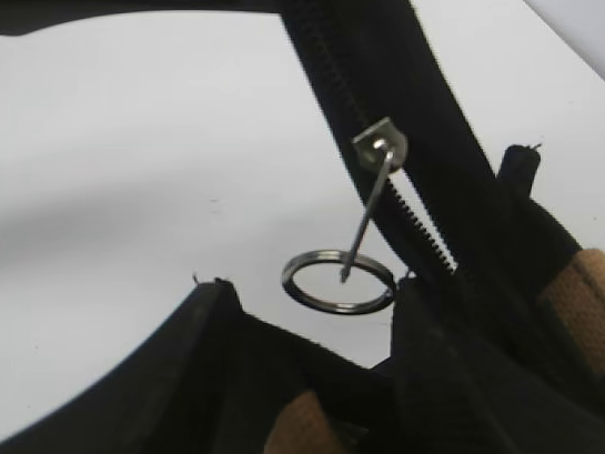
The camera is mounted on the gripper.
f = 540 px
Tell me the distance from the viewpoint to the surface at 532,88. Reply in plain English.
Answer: About 41.8 centimeters from the camera.
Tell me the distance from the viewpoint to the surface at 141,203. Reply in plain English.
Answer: About 39.5 centimeters from the camera.
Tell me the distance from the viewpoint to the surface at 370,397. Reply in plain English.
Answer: About 13.1 centimeters from the camera.
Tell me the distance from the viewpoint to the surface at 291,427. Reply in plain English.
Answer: About 11.8 centimeters from the camera.
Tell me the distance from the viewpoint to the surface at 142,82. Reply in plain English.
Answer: About 46.8 centimeters from the camera.
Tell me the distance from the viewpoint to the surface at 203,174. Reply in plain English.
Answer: About 40.4 centimeters from the camera.
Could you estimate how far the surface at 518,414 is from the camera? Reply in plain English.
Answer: Approximately 7.1 centimeters.
